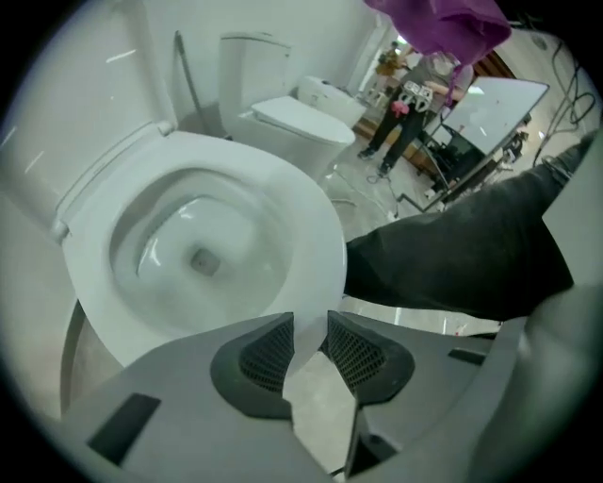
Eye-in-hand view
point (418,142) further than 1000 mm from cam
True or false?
true
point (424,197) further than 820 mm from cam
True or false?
true
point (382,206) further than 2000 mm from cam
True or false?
false
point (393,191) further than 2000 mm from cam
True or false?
false
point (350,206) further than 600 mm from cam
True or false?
true
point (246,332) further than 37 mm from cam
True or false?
true
